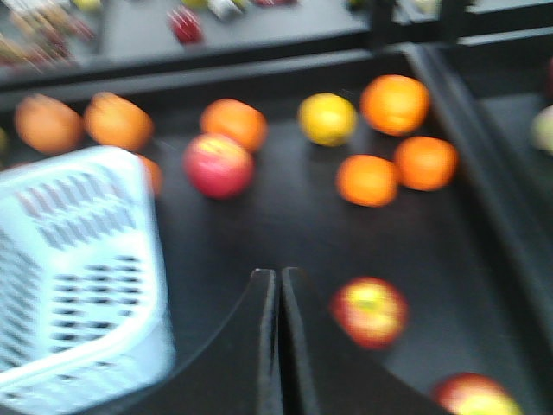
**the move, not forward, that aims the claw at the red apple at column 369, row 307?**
9.8 cm to the right, 19.0 cm down

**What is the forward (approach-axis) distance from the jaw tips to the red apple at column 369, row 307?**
26.4 cm

